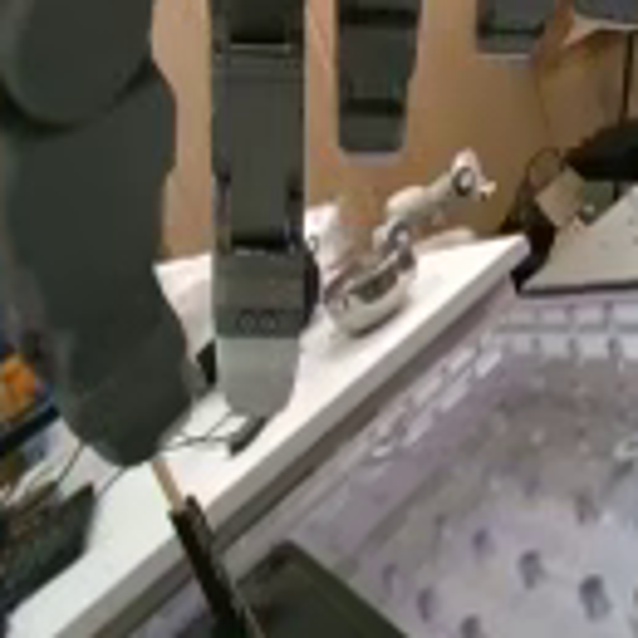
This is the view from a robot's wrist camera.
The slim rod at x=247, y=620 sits 17.7cm from the camera.
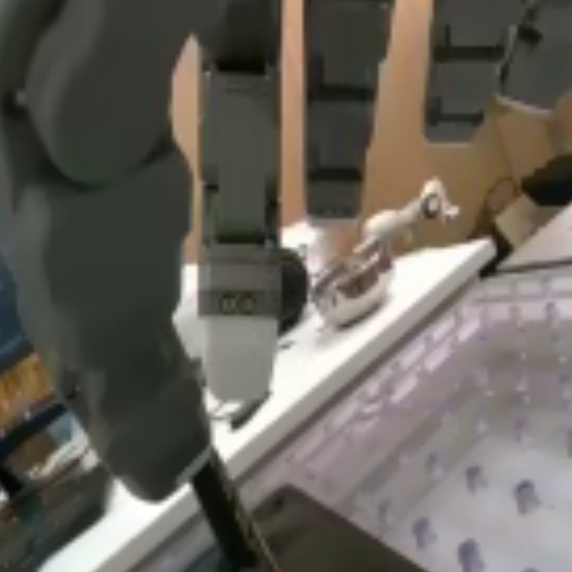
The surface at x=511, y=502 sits 17.2cm from the camera.
